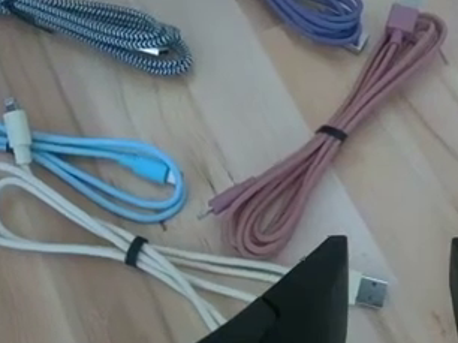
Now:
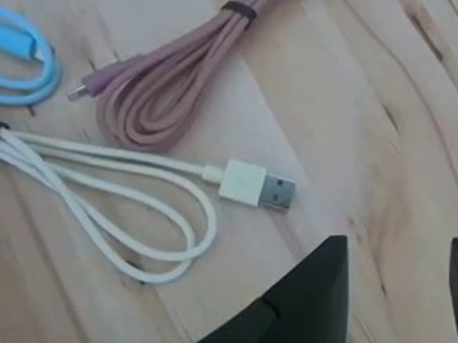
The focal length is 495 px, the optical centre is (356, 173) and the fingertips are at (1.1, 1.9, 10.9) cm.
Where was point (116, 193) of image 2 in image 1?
[235, 297]
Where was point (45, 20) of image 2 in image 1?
[176, 150]
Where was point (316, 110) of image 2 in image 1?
[400, 216]
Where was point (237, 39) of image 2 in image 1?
[332, 158]
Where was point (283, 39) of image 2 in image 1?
[368, 156]
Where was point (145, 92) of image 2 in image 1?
[257, 208]
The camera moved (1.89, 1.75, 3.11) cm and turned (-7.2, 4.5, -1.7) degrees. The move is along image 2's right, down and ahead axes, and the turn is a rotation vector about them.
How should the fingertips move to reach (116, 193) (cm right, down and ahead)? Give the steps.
Same point in image 1: (235, 297)
Lens distortion: small
With the camera's turn undone = (235, 297) rotated by (7.2, -4.5, 1.7) degrees = (193, 230)
Shift in x = 193 − 116 = 77 px
Pixels from centre = 193 − 356 = -163 px
Depth = (focal length × move right − pixels from centre × move ahead) ÷ shift = (495 × 1.89 − (-163) × 3.11) ÷ 77 = (935.55 − (-506.93)) ÷ 77 = 1442.48 ÷ 77 = 18.7 cm
Right of the camera = (x − centre x) × depth ÷ focal length = (116 − 356) × 18.7 ÷ 495 = -9.1 cm
Down from the camera = (y − centre y) × depth ÷ focal length = (193 − 173) × 18.7 ÷ 495 = 0.8 cm
From the fingertips = (right, down, depth) − fingertips = (-9.1, 0.8, 18.7) − (1.1, 1.9, 10.9) = (-10.2, -1.1, 7.8) cm
Between the fingers? no
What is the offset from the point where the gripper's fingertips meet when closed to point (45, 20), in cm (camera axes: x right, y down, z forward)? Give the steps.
Same point in image 1: (176, 150)
Lens distortion: small
With the camera's turn undone = (176, 150) rotated by (7.2, -4.5, 1.7) degrees = (129, 79)
Shift in x = 129 − 45 = 84 px
Pixels from centre = 129 − 356 = -227 px
Depth = (focal length × move right − pixels from centre × move ahead) ÷ shift = (495 × 1.89 − (-227) × 3.11) ÷ 84 = (935.55 − (-705.97)) ÷ 84 = 1641.52 ÷ 84 = 19.5 cm
Right of the camera ≈ -12.4 cm
Down from the camera ≈ -6.1 cm
From the fingertips = (right, down, depth) − fingertips = (-12.4, -6.1, 19.5) − (1.1, 1.9, 10.9) = (-13.5, -8.0, 8.6) cm
Between the fingers? no
